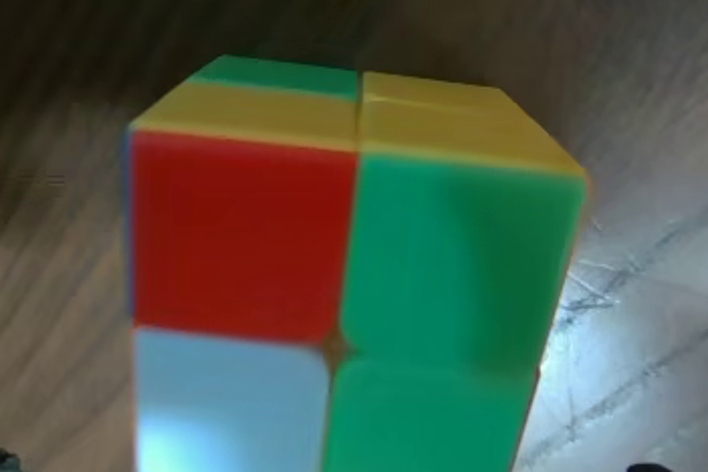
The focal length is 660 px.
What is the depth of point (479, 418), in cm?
8.0
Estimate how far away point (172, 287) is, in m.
0.075
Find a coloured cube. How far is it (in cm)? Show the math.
Location: (356, 204)
Edge pixels: (132, 264), (553, 311)
Span in the image = √((553 - 132)² + (311 - 264)²) = 424 px
Actual span ≈ 4.8 cm
Depth = focal length · actual span / span in the image = 660 · 4.8 / 424 = 7.5 cm
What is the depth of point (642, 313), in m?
0.129
